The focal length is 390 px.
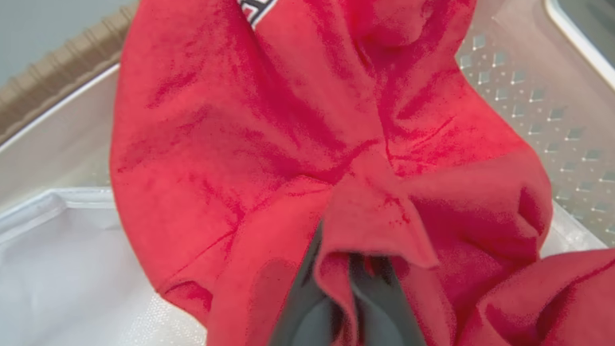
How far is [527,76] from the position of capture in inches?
6.95

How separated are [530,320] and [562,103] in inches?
4.01

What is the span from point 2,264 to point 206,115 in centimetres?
9.2

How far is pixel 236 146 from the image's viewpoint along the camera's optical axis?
0.148m

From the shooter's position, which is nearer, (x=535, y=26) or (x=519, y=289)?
(x=519, y=289)

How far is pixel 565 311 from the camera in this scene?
113mm

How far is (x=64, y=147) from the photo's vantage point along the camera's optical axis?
143 mm

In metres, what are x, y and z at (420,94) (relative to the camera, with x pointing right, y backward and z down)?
(0.050, -0.173, -0.035)

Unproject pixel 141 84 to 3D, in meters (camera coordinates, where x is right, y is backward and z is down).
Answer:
(-0.051, -0.127, -0.027)

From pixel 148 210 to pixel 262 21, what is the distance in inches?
2.95

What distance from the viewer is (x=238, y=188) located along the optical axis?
5.89 inches

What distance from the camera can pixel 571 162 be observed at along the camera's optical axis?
0.585 ft

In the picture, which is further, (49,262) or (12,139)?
(49,262)

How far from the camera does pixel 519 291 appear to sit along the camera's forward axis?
12.8 centimetres

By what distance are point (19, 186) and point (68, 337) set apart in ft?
0.236

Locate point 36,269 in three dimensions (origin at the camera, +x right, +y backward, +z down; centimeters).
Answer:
(-10.5, -15.3, 3.8)

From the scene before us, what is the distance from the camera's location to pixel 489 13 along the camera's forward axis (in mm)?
170

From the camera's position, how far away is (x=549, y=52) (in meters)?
0.162

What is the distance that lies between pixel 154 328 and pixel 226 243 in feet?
0.272

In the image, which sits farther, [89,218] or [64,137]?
[89,218]

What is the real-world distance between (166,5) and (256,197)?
7.0 cm
